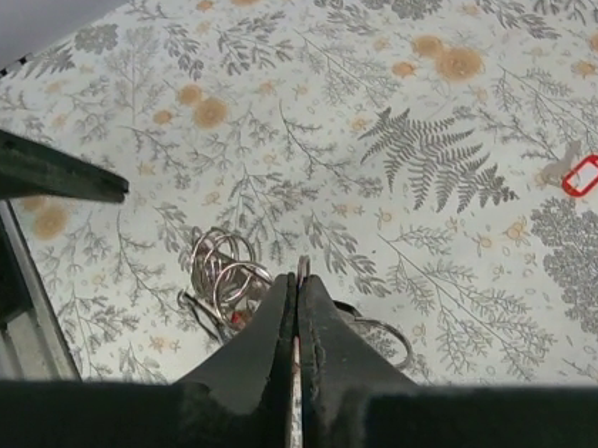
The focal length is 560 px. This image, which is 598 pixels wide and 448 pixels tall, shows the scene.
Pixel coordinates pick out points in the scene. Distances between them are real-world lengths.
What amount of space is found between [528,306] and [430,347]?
8.5 cm

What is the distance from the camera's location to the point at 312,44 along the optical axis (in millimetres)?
617

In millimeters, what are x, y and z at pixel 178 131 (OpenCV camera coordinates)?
(-129, -100, 599)

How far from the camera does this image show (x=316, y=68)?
1.967 ft

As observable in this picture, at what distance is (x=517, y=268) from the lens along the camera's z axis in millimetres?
456

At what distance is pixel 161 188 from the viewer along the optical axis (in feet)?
1.86

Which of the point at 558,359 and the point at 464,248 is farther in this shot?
the point at 464,248

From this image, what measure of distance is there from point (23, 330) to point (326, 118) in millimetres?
358

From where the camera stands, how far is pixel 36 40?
764 millimetres

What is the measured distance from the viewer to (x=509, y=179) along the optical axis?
0.49m

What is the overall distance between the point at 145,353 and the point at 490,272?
0.30 metres

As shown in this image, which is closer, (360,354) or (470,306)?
(360,354)

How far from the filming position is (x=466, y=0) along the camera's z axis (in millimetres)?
600

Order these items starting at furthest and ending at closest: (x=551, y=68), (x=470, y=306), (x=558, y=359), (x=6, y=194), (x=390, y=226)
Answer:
(x=551, y=68) > (x=390, y=226) > (x=470, y=306) > (x=558, y=359) > (x=6, y=194)

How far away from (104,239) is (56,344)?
0.357 feet

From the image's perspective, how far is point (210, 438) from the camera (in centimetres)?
3.6

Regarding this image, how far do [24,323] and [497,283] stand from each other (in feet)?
1.42

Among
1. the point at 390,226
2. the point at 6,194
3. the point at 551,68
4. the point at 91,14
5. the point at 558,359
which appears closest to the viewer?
the point at 6,194

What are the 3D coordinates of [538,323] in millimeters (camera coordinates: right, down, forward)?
(187, 78, 432)

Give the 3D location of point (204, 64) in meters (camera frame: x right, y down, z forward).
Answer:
(-0.108, -0.183, 0.637)

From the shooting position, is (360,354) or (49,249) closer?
(360,354)

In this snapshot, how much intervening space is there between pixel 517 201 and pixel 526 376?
0.494ft

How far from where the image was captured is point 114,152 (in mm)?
604
